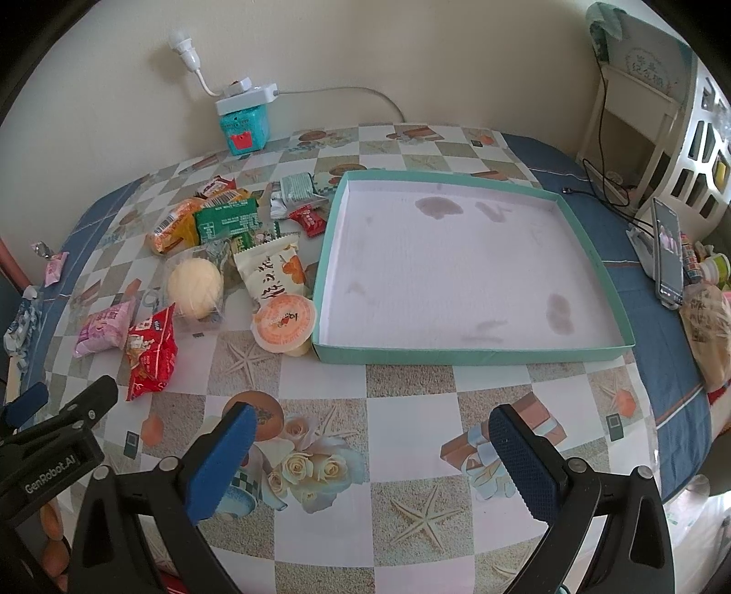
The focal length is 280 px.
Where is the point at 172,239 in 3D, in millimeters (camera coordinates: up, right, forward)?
(107, -257, 288)

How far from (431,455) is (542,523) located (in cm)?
10.7

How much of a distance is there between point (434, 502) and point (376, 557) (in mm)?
54

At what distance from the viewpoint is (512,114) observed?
0.425m

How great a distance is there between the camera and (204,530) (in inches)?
5.42

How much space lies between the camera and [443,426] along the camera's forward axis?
183 mm

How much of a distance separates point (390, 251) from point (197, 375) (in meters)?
0.213

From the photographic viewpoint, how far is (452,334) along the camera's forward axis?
22.0 centimetres

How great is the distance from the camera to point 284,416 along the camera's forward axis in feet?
0.625

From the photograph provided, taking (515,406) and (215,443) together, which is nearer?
(215,443)

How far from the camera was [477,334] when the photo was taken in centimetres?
22.0

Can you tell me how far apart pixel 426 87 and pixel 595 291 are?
473 mm

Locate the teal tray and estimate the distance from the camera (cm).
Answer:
(474,354), 18.9 cm

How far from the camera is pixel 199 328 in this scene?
0.758 ft

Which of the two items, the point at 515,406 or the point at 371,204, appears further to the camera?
the point at 371,204

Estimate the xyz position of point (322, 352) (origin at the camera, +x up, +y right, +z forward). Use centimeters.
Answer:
(-2.1, -3.3, 19.4)

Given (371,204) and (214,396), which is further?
(371,204)

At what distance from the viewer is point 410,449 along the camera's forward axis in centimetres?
17.6

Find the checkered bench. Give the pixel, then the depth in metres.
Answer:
[411, 457], 0.173 metres
